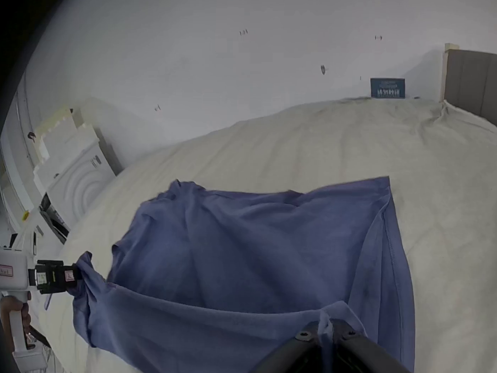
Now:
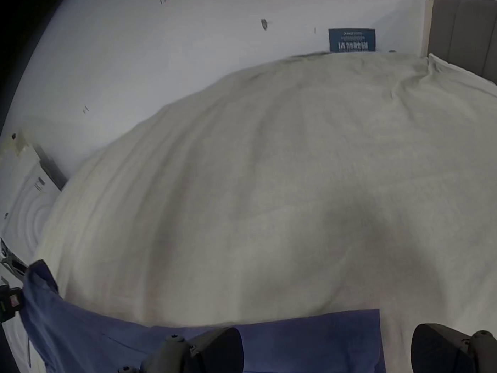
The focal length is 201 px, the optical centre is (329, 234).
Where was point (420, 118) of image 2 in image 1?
[430, 143]
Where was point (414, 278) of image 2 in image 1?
[424, 200]
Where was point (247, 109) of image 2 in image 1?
[326, 133]
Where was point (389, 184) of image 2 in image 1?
[412, 170]
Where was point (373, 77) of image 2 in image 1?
[403, 119]
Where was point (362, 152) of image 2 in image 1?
[398, 158]
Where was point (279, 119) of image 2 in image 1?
[351, 140]
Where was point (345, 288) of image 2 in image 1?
[395, 201]
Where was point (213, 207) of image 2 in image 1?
[324, 174]
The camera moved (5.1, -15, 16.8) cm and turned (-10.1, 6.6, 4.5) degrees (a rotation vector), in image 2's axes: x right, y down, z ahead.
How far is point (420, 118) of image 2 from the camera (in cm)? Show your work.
In image 1: (430, 143)
Lens distortion: too large to triangulate
Depth by eye ≈ 23.3 cm
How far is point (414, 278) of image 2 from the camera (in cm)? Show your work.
In image 1: (424, 200)
Lens distortion: too large to triangulate
Depth by eye ≈ 13.2 cm
